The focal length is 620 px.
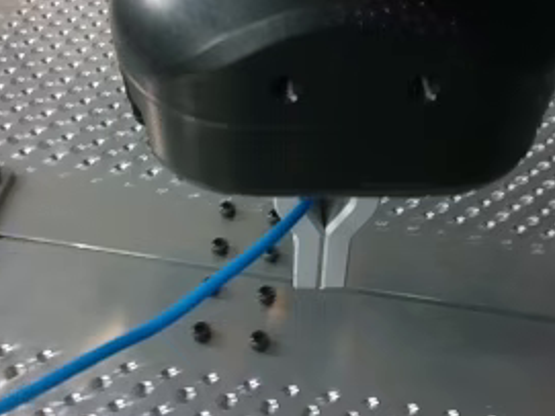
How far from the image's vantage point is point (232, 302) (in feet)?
1.096

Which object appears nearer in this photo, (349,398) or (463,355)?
(349,398)

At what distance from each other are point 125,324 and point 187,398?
2.06 inches

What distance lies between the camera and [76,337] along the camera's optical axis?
1.006 feet

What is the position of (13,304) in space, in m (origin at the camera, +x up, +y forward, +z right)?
(-0.049, 0.315, -0.135)

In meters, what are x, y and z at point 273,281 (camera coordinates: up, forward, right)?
(-0.042, 0.348, -0.002)

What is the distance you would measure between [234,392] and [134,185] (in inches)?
6.05

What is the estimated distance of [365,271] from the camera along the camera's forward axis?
363 mm

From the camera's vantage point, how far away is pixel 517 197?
428 millimetres

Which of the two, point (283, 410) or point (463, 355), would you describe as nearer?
point (283, 410)

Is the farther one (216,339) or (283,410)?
(216,339)

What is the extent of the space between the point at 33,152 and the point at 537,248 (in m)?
0.324

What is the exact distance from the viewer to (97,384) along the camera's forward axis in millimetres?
290

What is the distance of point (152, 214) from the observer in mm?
372

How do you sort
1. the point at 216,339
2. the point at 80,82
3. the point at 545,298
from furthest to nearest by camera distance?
the point at 80,82 → the point at 545,298 → the point at 216,339

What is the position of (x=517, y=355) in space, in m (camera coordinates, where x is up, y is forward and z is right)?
(-0.080, 0.335, 0.130)

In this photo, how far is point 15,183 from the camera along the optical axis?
1.233 ft

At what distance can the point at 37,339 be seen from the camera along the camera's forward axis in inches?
11.94

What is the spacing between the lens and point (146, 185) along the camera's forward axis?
389mm

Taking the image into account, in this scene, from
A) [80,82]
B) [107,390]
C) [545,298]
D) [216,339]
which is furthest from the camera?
[80,82]

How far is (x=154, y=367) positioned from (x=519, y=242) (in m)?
0.241

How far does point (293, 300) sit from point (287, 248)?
0.122ft

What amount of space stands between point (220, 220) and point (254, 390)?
0.375 ft
